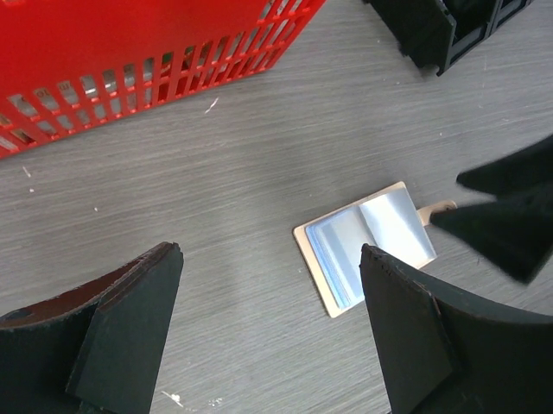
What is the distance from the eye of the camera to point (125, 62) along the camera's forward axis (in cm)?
23.4

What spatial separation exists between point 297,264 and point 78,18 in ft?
0.904

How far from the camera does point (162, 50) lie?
241mm

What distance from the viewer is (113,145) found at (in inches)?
12.89

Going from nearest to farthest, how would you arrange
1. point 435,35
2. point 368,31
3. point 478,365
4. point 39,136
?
1. point 478,365
2. point 39,136
3. point 435,35
4. point 368,31

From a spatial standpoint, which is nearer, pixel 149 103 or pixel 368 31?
pixel 149 103

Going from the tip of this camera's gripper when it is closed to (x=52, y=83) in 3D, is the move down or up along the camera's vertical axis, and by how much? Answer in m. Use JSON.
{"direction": "up", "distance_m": 0.099}

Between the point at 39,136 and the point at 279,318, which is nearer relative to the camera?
the point at 39,136

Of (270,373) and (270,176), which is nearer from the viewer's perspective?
(270,373)

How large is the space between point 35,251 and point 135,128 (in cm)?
14.3

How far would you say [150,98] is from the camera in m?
0.320

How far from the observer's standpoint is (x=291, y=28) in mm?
309

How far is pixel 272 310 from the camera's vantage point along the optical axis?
1.130 feet

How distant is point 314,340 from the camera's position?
35.2 cm

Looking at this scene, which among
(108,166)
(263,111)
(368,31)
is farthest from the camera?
(368,31)

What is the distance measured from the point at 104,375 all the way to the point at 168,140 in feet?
0.964

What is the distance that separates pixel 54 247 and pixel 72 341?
275 millimetres

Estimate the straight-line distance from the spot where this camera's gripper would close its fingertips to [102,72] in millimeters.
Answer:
185

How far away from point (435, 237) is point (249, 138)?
262 millimetres

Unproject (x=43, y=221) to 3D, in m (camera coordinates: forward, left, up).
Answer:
(0.297, 0.207, -0.011)

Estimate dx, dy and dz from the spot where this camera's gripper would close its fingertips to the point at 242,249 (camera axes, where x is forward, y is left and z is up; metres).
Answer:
(0.198, 0.032, -0.023)

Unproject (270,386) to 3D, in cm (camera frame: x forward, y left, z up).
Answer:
(32.9, 0.6, -17.4)

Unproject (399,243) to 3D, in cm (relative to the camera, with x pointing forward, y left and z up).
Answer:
(39.3, -14.2, -4.0)

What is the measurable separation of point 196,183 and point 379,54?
30.5 centimetres

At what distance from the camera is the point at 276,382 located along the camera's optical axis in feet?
1.089

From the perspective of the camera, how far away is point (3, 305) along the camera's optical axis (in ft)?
0.909

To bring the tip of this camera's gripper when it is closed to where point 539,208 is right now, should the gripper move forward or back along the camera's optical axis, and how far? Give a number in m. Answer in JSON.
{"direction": "forward", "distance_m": 0.050}
